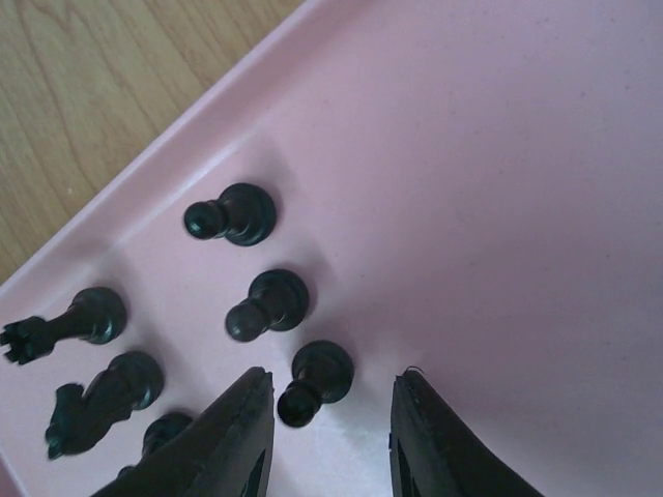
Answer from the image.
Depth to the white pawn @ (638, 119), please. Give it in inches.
I don't see any white pawn in this image.

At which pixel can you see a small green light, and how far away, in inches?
The camera can't see the small green light from here.

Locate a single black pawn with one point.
(316, 378)

